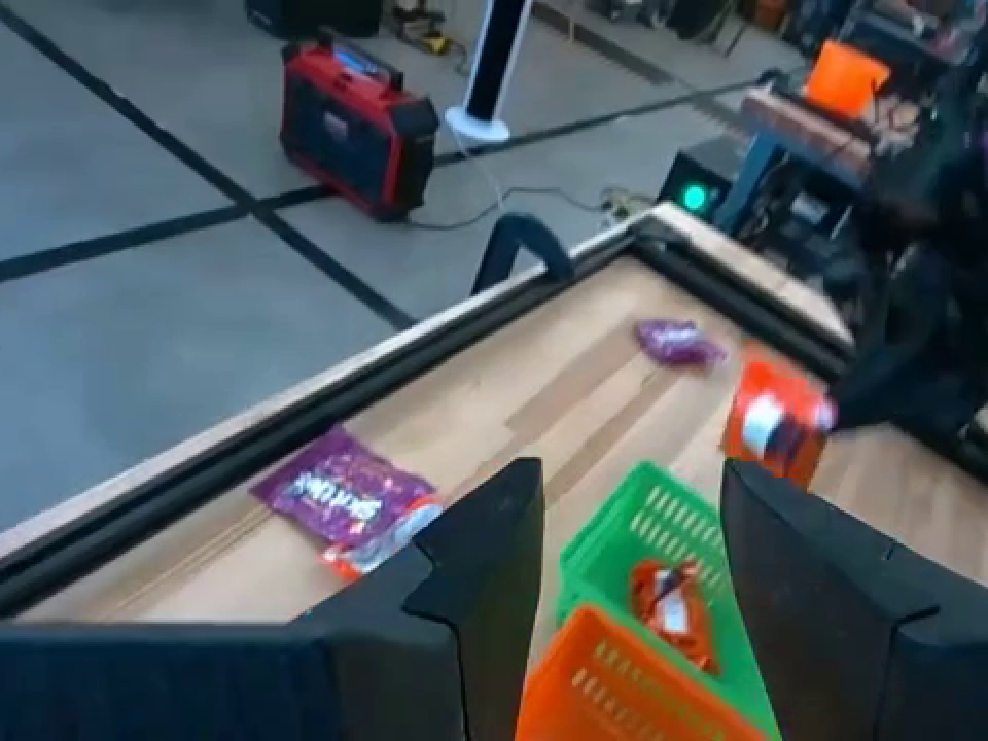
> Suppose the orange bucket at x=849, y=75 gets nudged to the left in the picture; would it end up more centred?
yes
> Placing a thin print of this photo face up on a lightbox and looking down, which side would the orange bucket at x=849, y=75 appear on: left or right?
right
